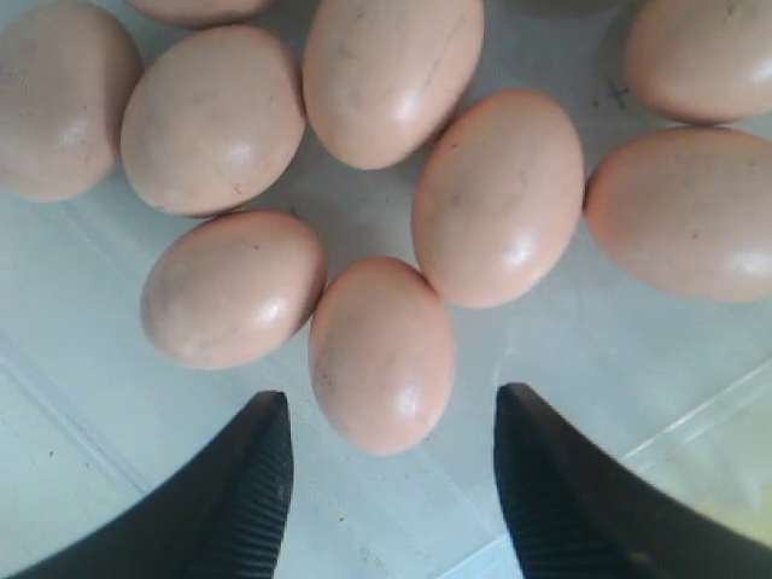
Teleop here, how wide is the brown egg @ x=381, y=349 so I can set the jaws?

0.04 m

Estimate the distance from the camera to the brown egg @ x=381, y=349.

0.16 m

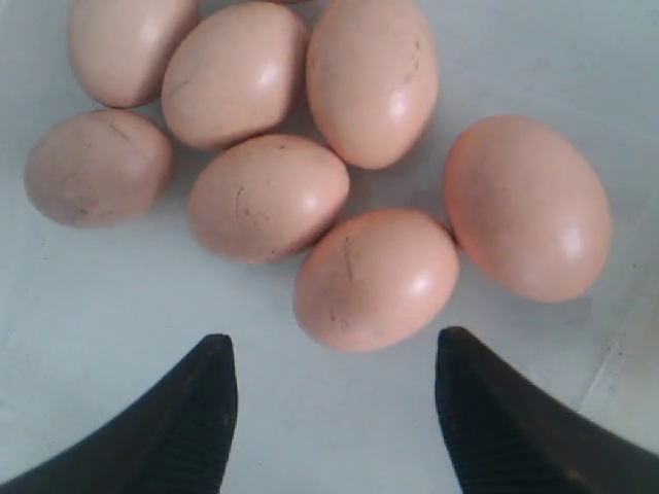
Teleop here, how wide is the neighbour egg @ x=376, y=280 so I can set the jaws?

0.05 m

Estimate the distance from the camera to the neighbour egg @ x=376, y=280.

0.15 m

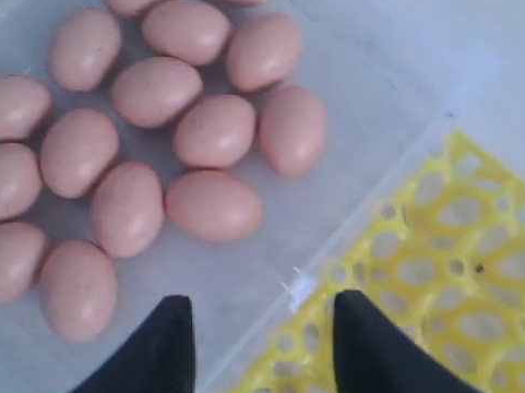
Estimate the distance from the camera to the brown egg @ x=79, y=280.

0.30 m

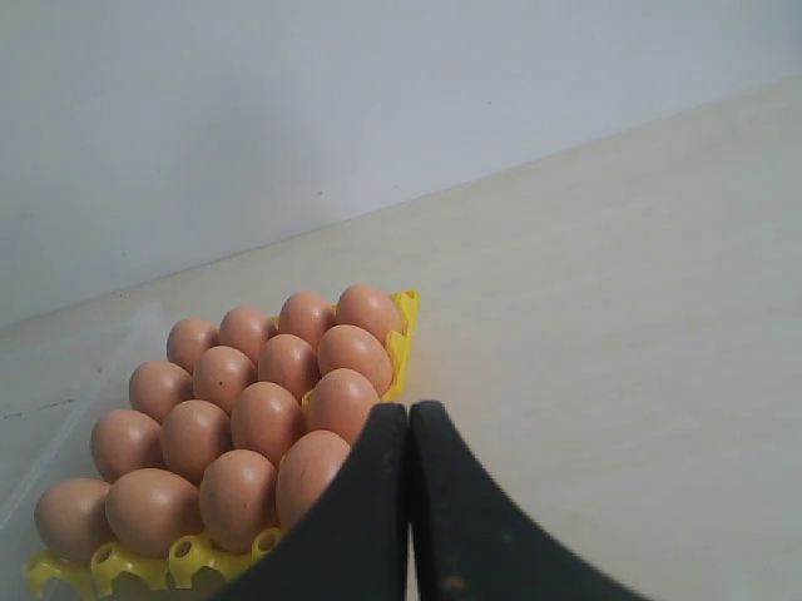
Estimate the distance from the camera to the brown egg @ x=70, y=520.

0.33 m

